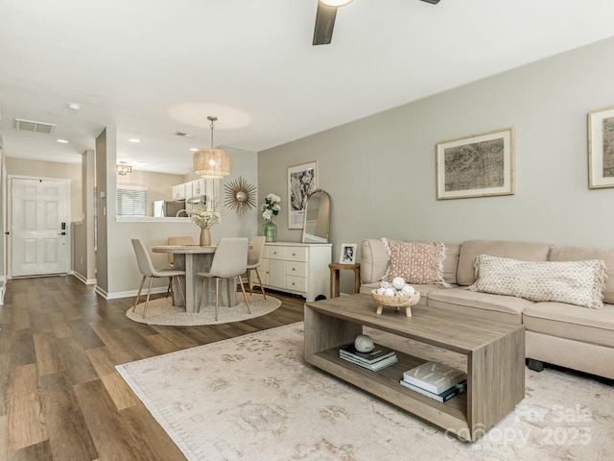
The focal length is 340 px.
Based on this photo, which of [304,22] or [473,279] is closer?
[304,22]

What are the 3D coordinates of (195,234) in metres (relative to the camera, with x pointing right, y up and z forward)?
(-1.87, -0.07, 5.73)

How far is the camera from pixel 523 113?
3.06 meters

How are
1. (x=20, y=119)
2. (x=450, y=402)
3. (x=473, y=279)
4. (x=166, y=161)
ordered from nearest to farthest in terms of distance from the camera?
(x=450, y=402), (x=473, y=279), (x=20, y=119), (x=166, y=161)

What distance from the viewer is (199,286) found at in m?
4.02

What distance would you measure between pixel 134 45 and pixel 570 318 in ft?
11.8

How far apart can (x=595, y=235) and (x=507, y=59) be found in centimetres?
162

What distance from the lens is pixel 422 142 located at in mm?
3814

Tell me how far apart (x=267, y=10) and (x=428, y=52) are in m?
1.37

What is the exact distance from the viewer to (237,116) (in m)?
4.33

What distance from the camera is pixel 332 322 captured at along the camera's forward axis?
241cm

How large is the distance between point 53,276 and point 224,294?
4962 millimetres

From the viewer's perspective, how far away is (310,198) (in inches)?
202

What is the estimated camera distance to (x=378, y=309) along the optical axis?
2.08m

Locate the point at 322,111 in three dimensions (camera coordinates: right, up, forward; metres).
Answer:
(0.20, 1.46, 4.23)

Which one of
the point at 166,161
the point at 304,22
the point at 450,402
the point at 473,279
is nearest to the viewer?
the point at 450,402

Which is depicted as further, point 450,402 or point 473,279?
point 473,279

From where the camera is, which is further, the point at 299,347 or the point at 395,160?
the point at 395,160

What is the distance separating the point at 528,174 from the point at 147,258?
12.5 feet

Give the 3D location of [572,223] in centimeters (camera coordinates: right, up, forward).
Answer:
(216, 6, 279)

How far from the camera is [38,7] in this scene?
2.20 meters

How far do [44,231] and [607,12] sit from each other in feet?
28.8

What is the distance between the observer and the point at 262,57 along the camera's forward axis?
2.87 metres
